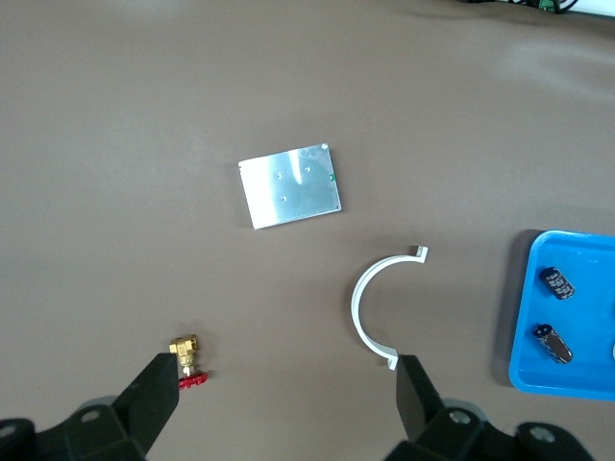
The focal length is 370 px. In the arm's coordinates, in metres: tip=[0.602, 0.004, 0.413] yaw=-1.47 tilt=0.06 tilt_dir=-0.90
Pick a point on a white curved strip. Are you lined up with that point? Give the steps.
White curved strip: pixel (382, 351)
Spot straight below the gripper: (290, 260)
Gap right in the image ≈ 0.140 m
Gap up in the image ≈ -0.143 m
Image right, in the arm's axes = (cos(yaw), sin(yaw)) = (cos(-1.47), sin(-1.47)) = (0.101, -0.995)
Image up, in the arm's axes = (-sin(yaw), cos(yaw)) = (0.995, 0.101)
Move = gap right × image right + gap up × image up = 0.140 × (0.101, -0.995) + (-0.143) × (0.995, 0.101) = (-0.128, -0.154) m
New position = tip + move = (0.602, 0.004) + (-0.128, -0.154) = (0.474, -0.150) m
Length of the move = √((-0.128)² + (-0.154)²) = 0.200 m
Lined up (within 0.02 m)? 0.200 ≥ 0.02, so no
